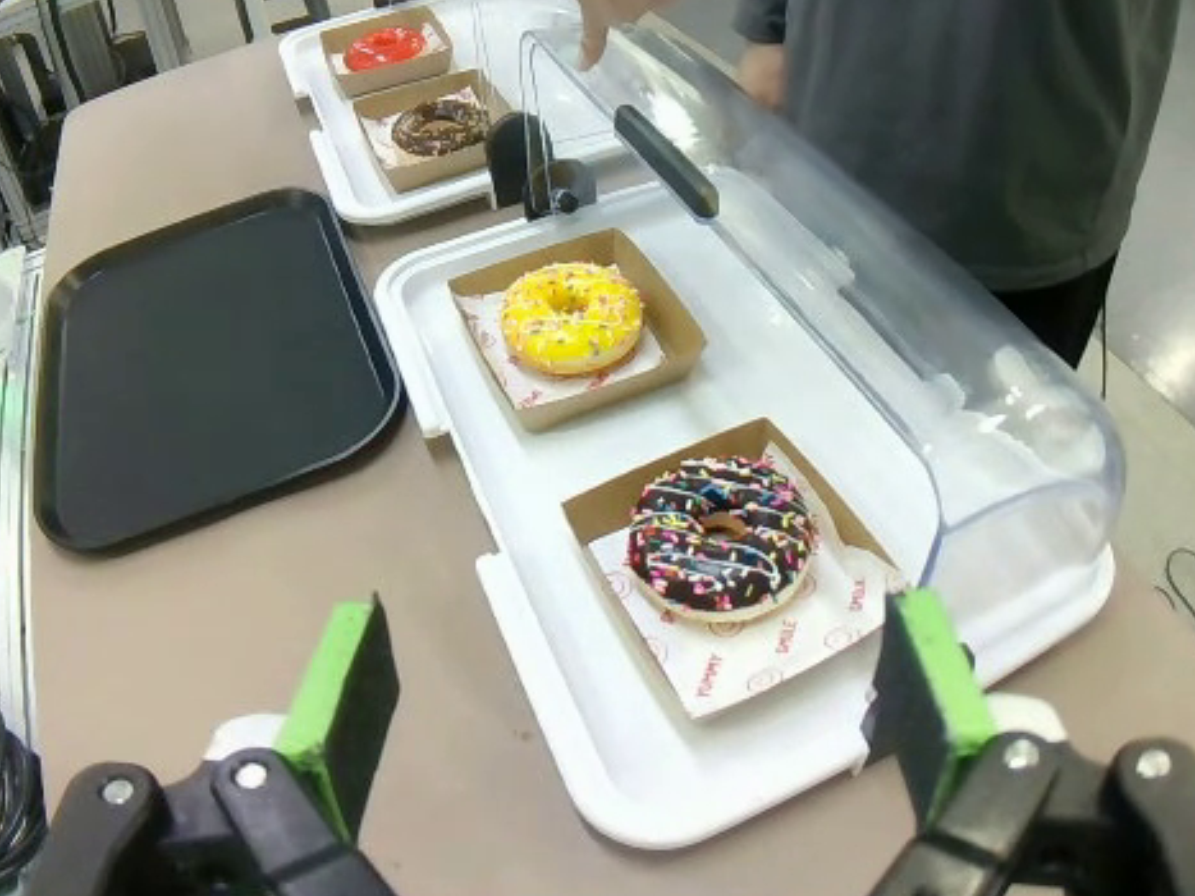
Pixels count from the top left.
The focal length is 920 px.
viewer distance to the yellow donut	22.9 inches.
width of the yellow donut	3.5 inches.
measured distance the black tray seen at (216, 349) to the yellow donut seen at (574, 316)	10.8 inches.
